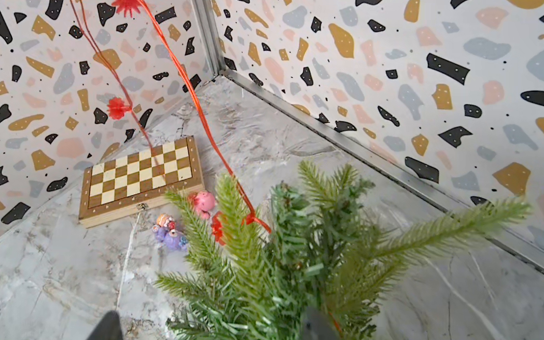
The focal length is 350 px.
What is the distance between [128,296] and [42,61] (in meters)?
0.44

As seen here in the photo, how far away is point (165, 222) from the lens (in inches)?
22.86

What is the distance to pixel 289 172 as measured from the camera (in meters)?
0.67

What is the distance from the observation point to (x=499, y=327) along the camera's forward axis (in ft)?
1.66

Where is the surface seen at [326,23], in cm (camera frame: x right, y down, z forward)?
(8.6, -22.8, 58.1)

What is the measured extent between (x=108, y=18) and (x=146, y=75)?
0.507 feet

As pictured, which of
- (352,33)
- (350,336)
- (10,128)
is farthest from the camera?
(10,128)

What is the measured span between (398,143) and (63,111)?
0.66m

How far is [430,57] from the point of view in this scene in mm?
501

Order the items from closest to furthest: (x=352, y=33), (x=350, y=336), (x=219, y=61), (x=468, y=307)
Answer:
(x=350, y=336) → (x=468, y=307) → (x=352, y=33) → (x=219, y=61)

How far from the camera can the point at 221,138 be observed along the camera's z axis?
2.402ft

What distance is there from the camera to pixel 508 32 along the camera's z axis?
1.380 feet

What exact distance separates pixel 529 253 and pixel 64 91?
2.697ft

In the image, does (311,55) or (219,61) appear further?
(219,61)

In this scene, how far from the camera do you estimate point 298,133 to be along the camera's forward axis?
720mm

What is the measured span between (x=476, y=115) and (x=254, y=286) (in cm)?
44.1

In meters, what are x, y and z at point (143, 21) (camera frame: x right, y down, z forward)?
(-0.283, -0.303, 0.700)

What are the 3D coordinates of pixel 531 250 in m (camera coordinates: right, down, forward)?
(0.350, 0.098, 0.568)

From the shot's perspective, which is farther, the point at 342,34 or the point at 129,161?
the point at 129,161

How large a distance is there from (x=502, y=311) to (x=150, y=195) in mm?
533

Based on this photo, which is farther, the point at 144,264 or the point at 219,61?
the point at 219,61

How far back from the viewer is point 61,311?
544 mm

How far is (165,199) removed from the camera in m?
0.63
